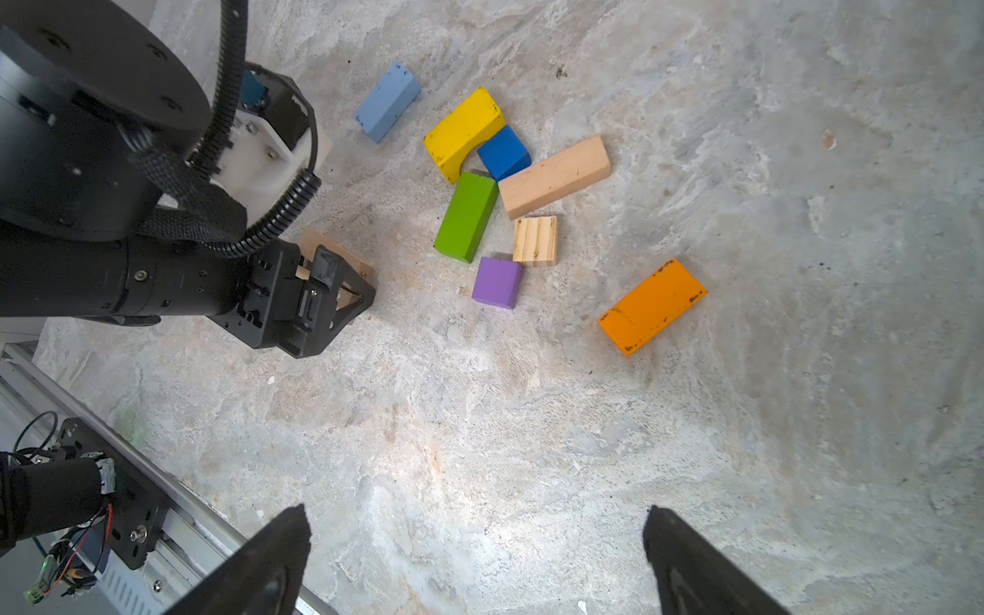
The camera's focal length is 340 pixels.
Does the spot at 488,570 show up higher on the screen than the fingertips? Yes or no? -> No
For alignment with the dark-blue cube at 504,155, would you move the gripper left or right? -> Right
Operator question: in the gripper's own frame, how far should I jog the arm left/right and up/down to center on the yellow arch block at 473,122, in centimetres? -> 0.3 cm to the right and 10.3 cm up
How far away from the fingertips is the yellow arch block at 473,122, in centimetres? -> 25.3 cm
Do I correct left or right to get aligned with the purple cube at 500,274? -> Right
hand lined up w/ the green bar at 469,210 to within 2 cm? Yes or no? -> No
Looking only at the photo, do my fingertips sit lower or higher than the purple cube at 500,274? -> Lower
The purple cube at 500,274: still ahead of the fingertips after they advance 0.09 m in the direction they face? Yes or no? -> Yes
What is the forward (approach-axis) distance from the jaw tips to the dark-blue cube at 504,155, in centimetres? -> 22.3 cm
